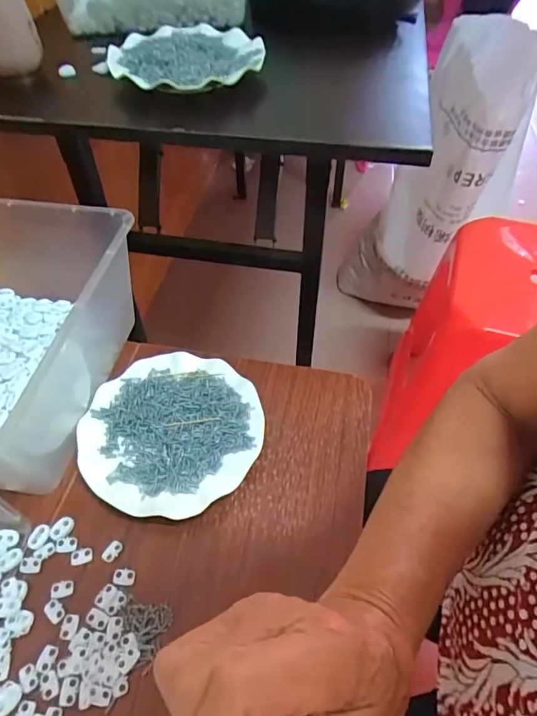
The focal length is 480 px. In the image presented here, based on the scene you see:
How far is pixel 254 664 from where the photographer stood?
0.168 m

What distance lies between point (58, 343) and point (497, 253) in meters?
0.716

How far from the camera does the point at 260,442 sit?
47.9 cm

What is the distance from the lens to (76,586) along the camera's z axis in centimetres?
41.5

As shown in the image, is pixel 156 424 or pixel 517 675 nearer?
pixel 517 675

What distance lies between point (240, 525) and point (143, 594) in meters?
0.101

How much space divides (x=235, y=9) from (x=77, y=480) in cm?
69.7

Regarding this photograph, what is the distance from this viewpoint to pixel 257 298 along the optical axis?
0.842 m

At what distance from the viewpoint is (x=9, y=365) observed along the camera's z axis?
560 mm

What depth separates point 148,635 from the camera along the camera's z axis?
386mm

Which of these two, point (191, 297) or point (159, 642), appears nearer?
point (159, 642)

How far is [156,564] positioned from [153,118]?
516mm

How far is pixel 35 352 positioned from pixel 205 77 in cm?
37.9

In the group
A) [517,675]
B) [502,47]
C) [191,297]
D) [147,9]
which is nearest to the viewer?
[517,675]

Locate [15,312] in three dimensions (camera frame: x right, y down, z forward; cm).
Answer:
(-32.3, -5.8, 60.8)

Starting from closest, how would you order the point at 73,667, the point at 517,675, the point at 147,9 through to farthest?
the point at 517,675
the point at 73,667
the point at 147,9

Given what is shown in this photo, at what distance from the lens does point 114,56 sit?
0.592 meters

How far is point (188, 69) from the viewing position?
0.545m

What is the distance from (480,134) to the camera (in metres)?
0.848

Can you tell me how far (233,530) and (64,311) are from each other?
364 millimetres

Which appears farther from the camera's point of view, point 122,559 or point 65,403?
point 65,403

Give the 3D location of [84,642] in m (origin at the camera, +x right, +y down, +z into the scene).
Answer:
(-0.148, 0.230, 0.384)

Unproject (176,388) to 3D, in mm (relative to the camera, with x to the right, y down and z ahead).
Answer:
(-101, 33, 524)
